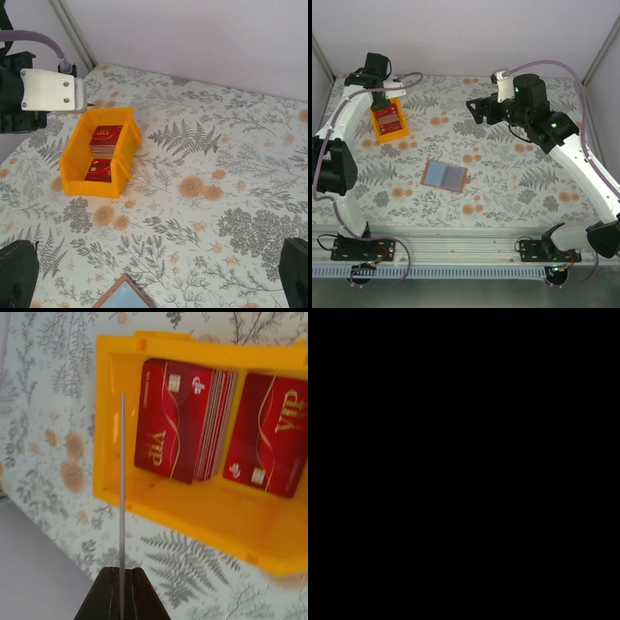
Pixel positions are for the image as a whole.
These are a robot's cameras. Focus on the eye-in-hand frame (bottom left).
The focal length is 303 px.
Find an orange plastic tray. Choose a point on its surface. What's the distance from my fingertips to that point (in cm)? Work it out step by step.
Where the fingertips would meet: at (123, 582), depth ≈ 9.5 cm
Orange plastic tray: at (239, 530), depth ≈ 19.4 cm
Forward = object depth − fingertip depth = 19.4 − 9.5 = 9.9 cm
Right of the fingertips ≈ 7.7 cm
Down from the fingertips ≈ 0.2 cm
Straight-line distance = √(forward² + right² + down²) = √(9.9² + 7.7² + 0.2²) = 12.5 cm
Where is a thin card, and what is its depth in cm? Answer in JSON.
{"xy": [169, 425], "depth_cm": 23.0}
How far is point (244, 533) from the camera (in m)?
0.192
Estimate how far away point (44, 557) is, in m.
0.459
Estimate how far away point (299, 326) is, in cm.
19.2
